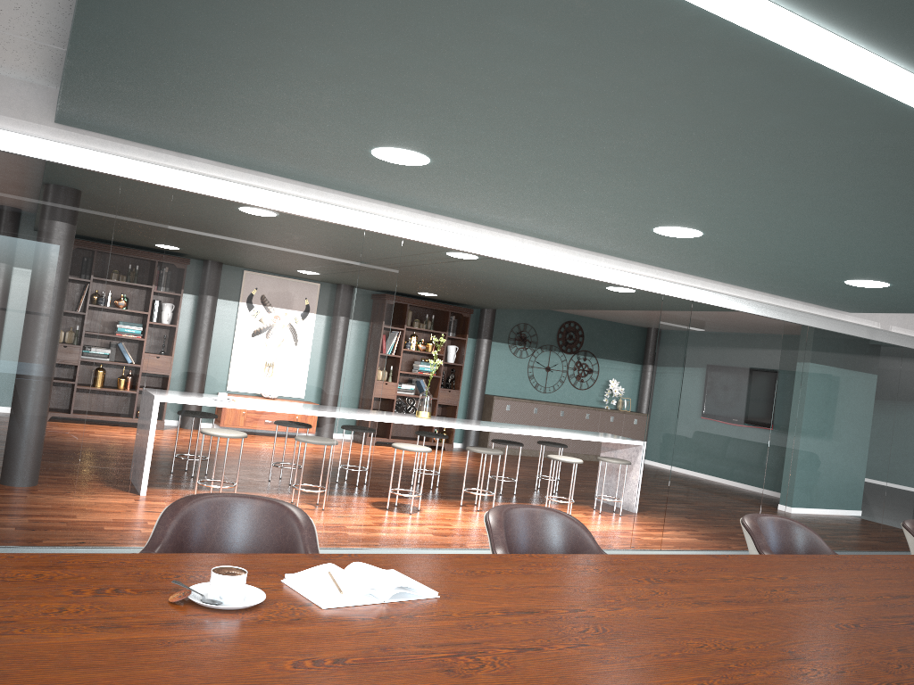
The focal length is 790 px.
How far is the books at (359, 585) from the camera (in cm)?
166.8
